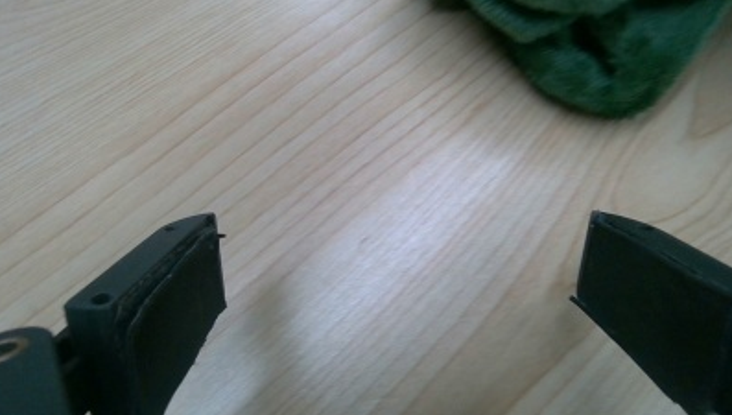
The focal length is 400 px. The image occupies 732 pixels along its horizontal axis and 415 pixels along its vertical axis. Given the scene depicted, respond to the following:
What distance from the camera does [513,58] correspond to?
0.484ft

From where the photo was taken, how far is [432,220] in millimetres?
123

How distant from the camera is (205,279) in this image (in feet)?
0.267

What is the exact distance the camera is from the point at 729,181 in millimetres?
123

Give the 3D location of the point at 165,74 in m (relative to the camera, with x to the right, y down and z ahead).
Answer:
(-0.078, -0.052, 0.152)

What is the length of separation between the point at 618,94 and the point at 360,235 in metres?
0.089

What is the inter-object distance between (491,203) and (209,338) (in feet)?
0.303

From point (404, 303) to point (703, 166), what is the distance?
4.02 inches

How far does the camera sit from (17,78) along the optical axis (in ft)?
0.507

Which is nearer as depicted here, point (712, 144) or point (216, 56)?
point (712, 144)

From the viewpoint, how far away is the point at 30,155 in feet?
0.457

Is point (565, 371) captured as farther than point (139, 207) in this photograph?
No

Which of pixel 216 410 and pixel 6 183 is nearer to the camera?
pixel 216 410

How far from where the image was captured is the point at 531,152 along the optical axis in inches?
5.16

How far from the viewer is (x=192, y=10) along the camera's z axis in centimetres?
16.6

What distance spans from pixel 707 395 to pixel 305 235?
0.096 meters

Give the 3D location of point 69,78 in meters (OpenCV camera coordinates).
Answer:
(-0.118, -0.051, 0.153)

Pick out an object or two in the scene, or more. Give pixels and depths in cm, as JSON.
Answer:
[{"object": "cloth", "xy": [590, 35], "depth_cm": 12.5}]
